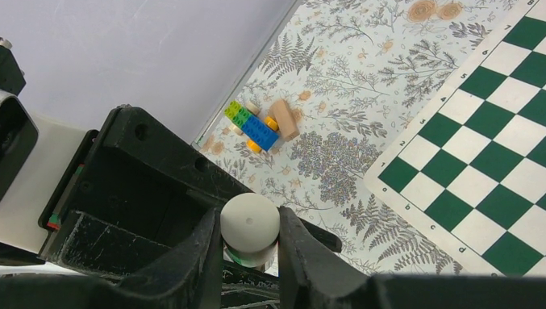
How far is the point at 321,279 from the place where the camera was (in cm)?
7.3

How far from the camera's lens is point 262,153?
0.604 meters

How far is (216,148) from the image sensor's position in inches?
26.60

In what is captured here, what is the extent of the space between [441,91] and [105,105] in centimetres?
56.4

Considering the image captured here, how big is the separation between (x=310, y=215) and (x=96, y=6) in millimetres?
483

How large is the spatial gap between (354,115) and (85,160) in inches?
16.96

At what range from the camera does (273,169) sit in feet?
1.890

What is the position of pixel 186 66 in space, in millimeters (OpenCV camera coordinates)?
(-177, -179, 711)

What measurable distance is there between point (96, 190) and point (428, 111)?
1.406ft

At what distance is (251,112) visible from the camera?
634mm

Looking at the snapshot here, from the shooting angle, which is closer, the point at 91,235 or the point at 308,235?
the point at 308,235

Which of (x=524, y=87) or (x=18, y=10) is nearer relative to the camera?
(x=524, y=87)

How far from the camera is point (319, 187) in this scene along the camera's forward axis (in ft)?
1.685

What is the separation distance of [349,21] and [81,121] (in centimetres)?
51.2

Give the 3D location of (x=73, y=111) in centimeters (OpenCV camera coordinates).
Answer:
(-36.3, -7.8, 61.6)

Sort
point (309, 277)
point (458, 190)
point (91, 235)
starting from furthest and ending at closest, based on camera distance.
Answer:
1. point (458, 190)
2. point (91, 235)
3. point (309, 277)

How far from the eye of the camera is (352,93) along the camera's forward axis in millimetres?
546

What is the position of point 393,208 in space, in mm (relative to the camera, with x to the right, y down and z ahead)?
(150, 68, 442)

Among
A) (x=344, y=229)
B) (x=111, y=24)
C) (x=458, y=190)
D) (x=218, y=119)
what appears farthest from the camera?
(x=218, y=119)

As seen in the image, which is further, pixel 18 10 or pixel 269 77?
pixel 269 77

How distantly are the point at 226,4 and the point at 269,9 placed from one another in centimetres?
10.6

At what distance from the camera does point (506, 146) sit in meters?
0.401

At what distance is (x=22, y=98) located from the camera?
559 mm
